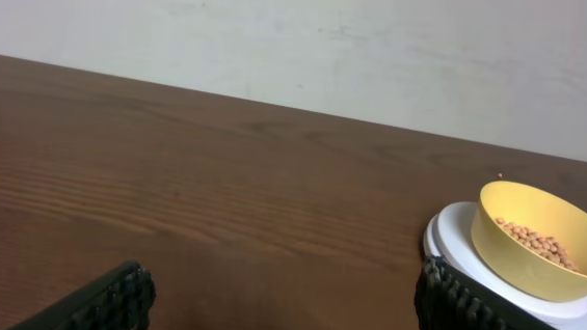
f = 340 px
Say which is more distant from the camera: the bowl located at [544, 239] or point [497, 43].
point [497, 43]
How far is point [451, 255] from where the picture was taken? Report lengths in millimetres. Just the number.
310
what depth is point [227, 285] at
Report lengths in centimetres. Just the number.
27.7
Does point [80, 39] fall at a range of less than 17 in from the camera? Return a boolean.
false
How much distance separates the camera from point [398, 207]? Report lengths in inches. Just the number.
16.4
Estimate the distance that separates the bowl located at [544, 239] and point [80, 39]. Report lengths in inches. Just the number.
27.6
